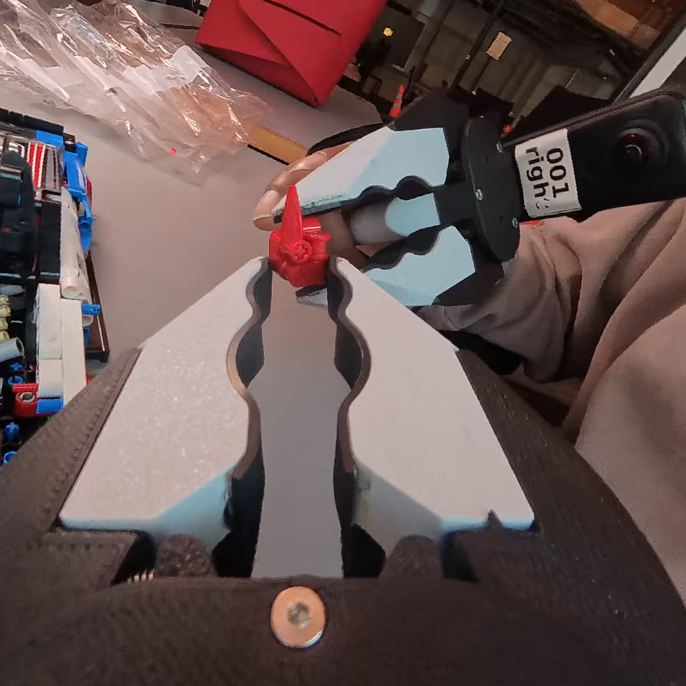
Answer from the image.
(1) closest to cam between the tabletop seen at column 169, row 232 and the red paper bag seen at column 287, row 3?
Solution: The tabletop
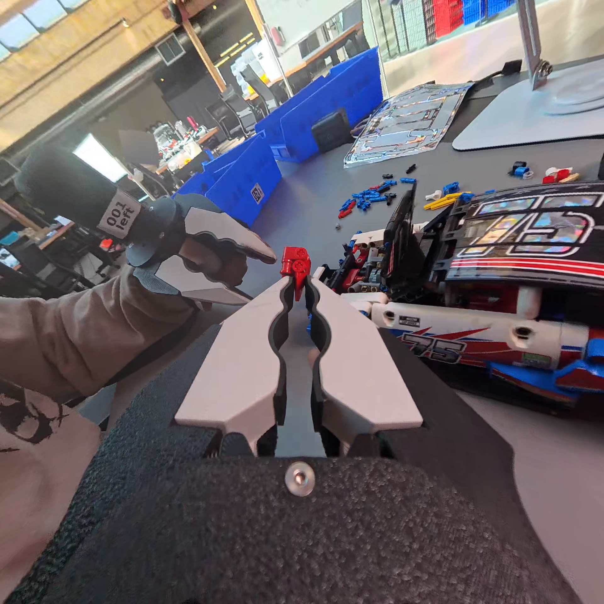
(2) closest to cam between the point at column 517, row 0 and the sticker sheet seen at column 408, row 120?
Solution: The point at column 517, row 0
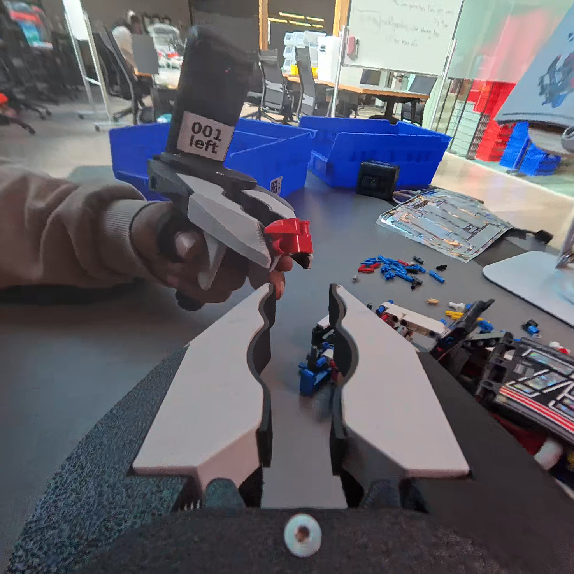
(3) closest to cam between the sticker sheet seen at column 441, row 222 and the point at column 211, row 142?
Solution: The point at column 211, row 142
